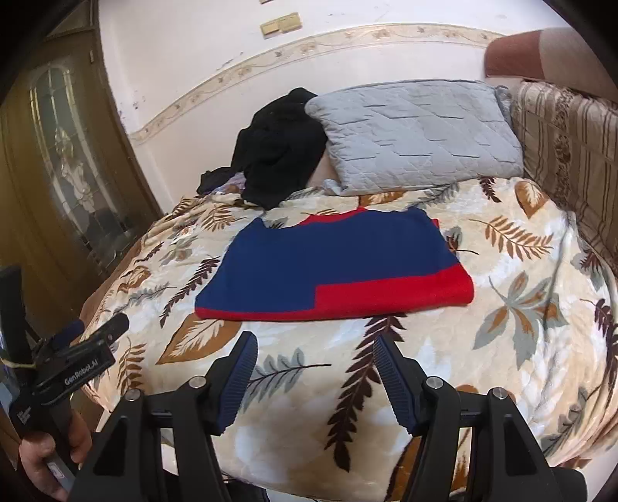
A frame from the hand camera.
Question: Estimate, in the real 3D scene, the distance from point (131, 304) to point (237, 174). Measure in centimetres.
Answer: The actual distance between point (131, 304) and point (237, 174) is close to 69.0 centimeters.

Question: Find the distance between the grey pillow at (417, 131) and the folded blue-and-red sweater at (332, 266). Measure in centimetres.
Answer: As the crow flies, the grey pillow at (417, 131) to the folded blue-and-red sweater at (332, 266) is 44.0 centimeters.

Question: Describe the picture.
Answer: A blue and red garment lies on a bed with a leaf-patterned cover, with a grey pillow and a heap of black fabric behind it, while black gripper fingers reach in from the bottom.

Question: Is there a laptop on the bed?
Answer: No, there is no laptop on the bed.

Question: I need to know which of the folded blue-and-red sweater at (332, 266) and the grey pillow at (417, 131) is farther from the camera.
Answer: Out of the folded blue-and-red sweater at (332, 266) and the grey pillow at (417, 131), the one further from the camera is the grey pillow.

